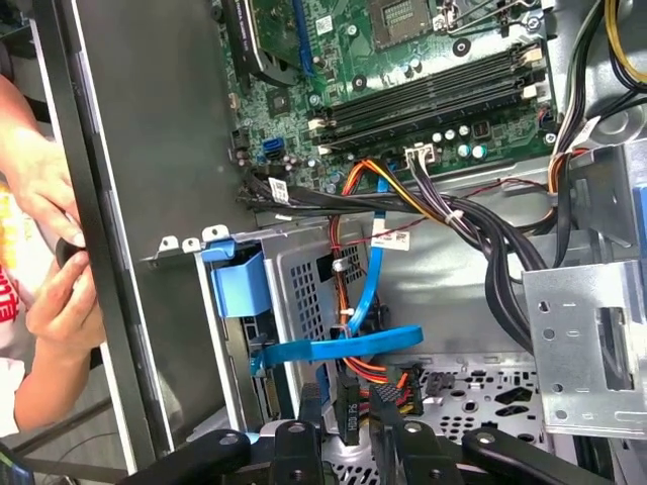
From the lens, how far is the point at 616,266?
0.13 meters

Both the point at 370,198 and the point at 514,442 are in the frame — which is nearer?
the point at 514,442

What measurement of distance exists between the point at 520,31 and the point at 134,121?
0.813 feet

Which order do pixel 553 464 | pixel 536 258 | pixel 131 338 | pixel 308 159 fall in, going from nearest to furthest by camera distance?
pixel 553 464 < pixel 536 258 < pixel 131 338 < pixel 308 159

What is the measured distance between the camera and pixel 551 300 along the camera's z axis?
13.8 cm

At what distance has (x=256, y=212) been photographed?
1.186 ft

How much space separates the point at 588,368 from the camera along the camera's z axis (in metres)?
0.14

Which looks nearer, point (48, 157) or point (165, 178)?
point (165, 178)

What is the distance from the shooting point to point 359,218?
32.2 cm

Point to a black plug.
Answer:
(350, 419)

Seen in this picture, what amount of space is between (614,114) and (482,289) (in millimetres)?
140

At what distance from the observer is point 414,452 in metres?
0.10

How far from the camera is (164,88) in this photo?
280 mm

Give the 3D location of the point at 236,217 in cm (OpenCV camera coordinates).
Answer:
(-7.2, -2.5, 33.9)

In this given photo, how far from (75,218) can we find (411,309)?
35.5cm

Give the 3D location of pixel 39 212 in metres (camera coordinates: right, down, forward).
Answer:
(-0.300, -0.037, 0.424)

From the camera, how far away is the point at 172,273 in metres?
0.27

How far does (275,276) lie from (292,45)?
0.19 metres
